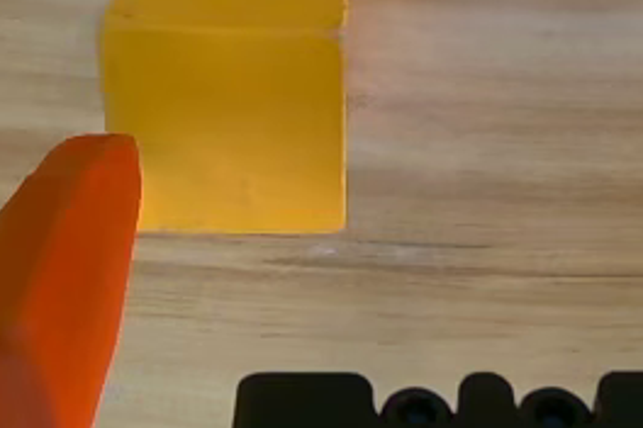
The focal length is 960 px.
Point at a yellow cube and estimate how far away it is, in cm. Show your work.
Pixel: (222, 66)
Edge pixels: (102, 89), (341, 92)
Size in the image = sqrt((341 - 102)^2 + (92 - 89)^2) = 239 px
True size: about 3.8 cm
Depth = focal length * true size / size in the image = 960 * 3.8 / 239 = 15.3 cm
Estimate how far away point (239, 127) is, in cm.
15.7
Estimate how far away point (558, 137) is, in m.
0.205
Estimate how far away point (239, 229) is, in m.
0.166
